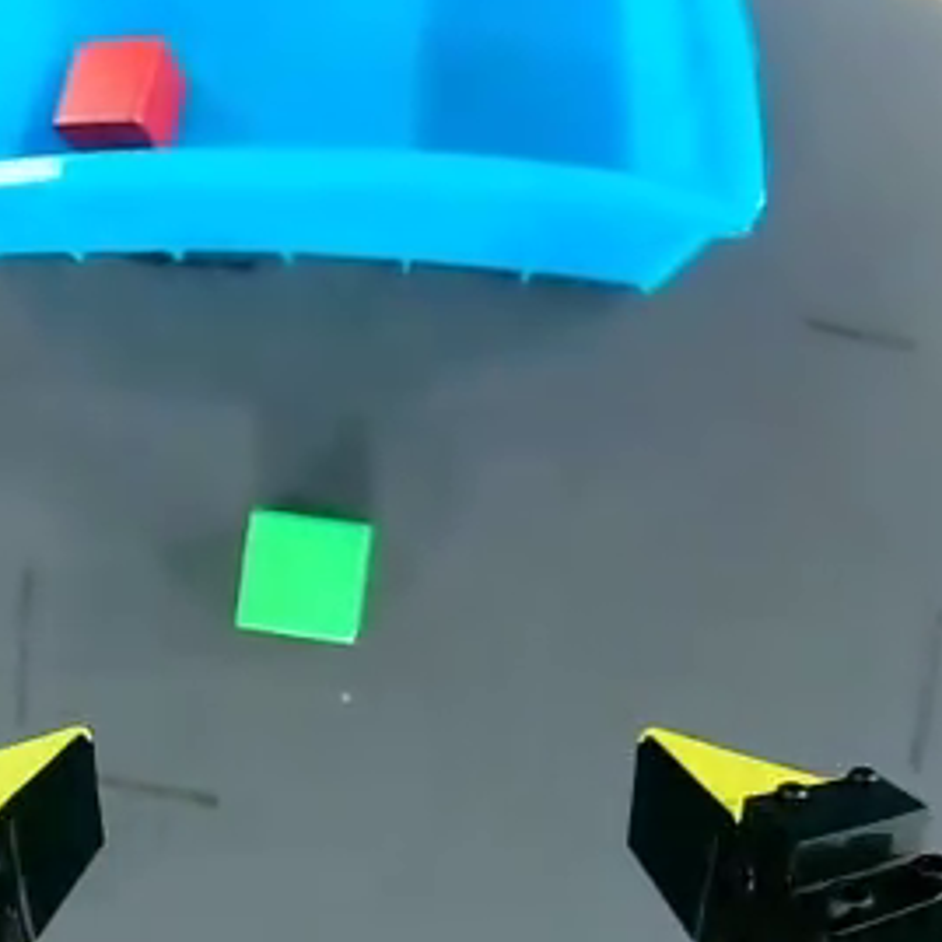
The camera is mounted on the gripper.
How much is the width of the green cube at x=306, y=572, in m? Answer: 0.031 meters
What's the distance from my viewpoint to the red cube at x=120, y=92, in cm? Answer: 18.5 centimeters
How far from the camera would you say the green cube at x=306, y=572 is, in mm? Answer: 179 millimeters
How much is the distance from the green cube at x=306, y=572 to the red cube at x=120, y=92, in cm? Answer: 14.8 centimeters
